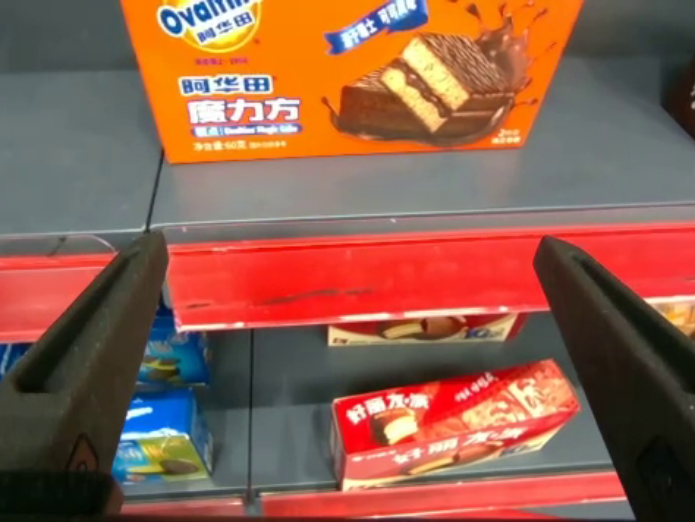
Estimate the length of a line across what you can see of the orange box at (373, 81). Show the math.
True size: about 17.2 cm
Opposite edges: (144, 81), (549, 81)
Apparent size = 549 - 144 = 405 px
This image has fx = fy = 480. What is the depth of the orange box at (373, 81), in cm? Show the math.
Depth = focal length * true size / apparent size = 480 * 17.2 / 405 = 20.4 cm
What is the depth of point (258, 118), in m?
0.211
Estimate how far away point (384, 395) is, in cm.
45.4
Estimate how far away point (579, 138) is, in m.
0.243
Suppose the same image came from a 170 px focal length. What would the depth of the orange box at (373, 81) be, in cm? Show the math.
Depth = focal length * true size / apparent size = 170 * 17.2 / 405 = 7.2 cm
